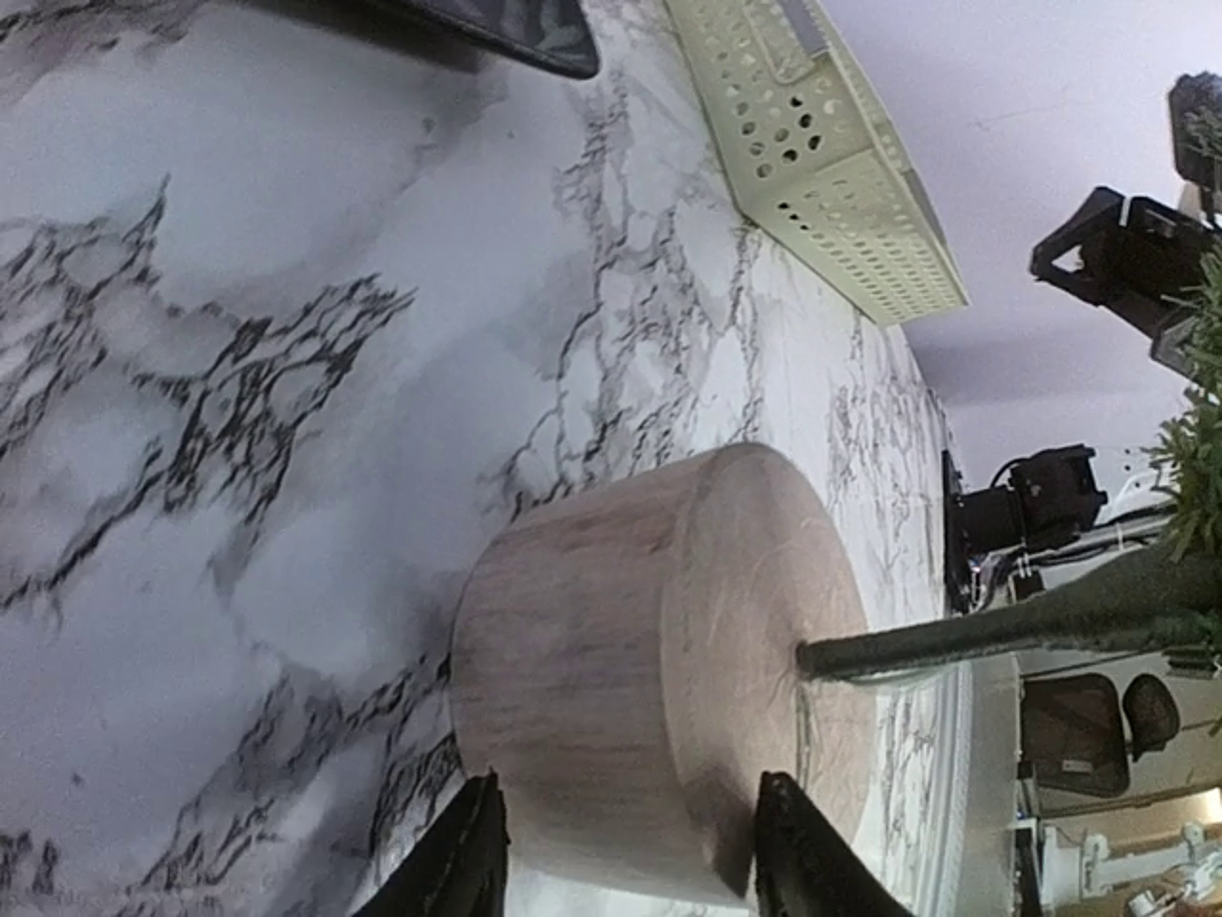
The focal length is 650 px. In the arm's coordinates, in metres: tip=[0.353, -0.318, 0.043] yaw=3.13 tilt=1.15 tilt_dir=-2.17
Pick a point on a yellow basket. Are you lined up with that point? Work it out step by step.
Yellow basket: at (821, 172)
Going straight down, the gripper lands at: (629, 806)
Gap right in the image ≈ 0.130 m
Gap up in the image ≈ 0.259 m
Image right, in the arm's axes = (cos(yaw), sin(yaw)) = (cos(3.13), sin(3.13)) = (-1.000, 0.012)
Image up, in the arm's axes = (-sin(yaw), cos(yaw)) = (-0.012, -1.000)
Move = gap right · image right + gap up · image up = 0.130 · (-1.000, 0.012) + 0.259 · (-0.012, -1.000) = (-0.133, -0.257) m
Goal = tip + move = (0.353, -0.318) + (-0.133, -0.257) = (0.220, -0.575) m
Distance to move = √((-0.133)² + (-0.257)²) = 0.289 m
Lined up (within 0.02 m)? 0.289 ≥ 0.02, so no
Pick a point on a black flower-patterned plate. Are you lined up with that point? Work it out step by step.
Black flower-patterned plate: at (541, 33)
Going straight down, the gripper lands at: (629, 806)
Gap right in the image ≈ -0.024 m
Gap up in the image ≈ 0.203 m
Image right, in the arm's axes = (cos(yaw), sin(yaw)) = (cos(3.13), sin(3.13)) = (-1.000, 0.012)
Image up, in the arm's axes = (-sin(yaw), cos(yaw)) = (-0.012, -1.000)
Move = gap right · image right + gap up · image up = -0.024 · (-1.000, 0.012) + 0.203 · (-0.012, -1.000) = (0.022, -0.203) m
Goal = tip + move = (0.353, -0.318) + (0.022, -0.203) = (0.375, -0.521) m
Distance to move = √(0.022² + (-0.203)²) = 0.204 m
Lined up (within 0.02 m)? 0.204 ≥ 0.02, so no
